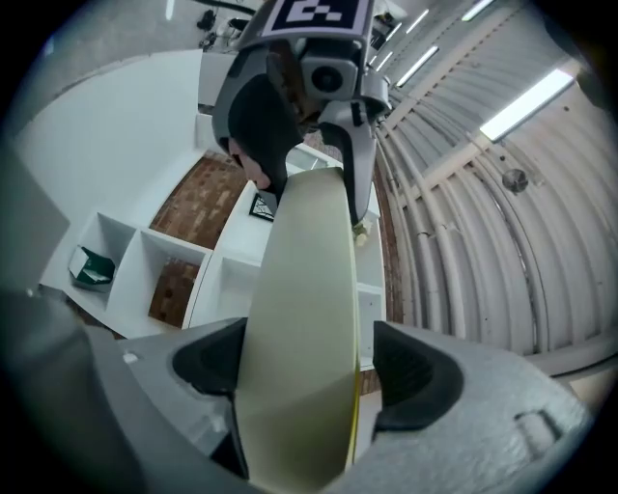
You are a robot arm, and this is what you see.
Seen from the camera, the slab at pixel (303, 317) lies at a depth of 6.7 cm.
The camera is separated from the spot at pixel (403, 159) by 149.5 cm.
The estimated depth of the spot at pixel (364, 293) from the camera is 61.1 cm.
